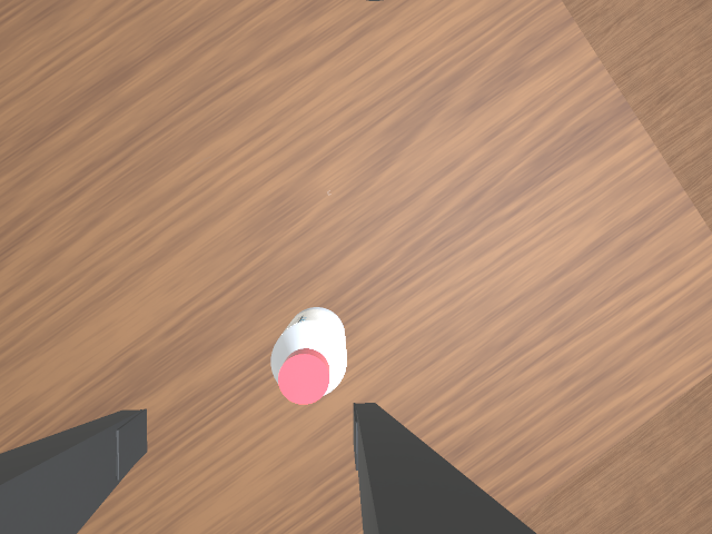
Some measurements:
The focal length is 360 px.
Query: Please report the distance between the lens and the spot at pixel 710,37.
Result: ~102.7cm
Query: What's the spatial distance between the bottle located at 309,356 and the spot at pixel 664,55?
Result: ~139.2cm
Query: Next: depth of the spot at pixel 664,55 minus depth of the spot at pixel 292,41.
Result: ~70.6cm
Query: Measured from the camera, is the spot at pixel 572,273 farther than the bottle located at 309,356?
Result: Yep
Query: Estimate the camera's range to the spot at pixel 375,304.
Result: ~32.7cm
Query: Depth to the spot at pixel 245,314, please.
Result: ~32.1cm
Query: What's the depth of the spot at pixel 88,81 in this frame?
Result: ~30.9cm
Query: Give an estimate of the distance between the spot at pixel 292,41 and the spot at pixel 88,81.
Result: ~18.0cm
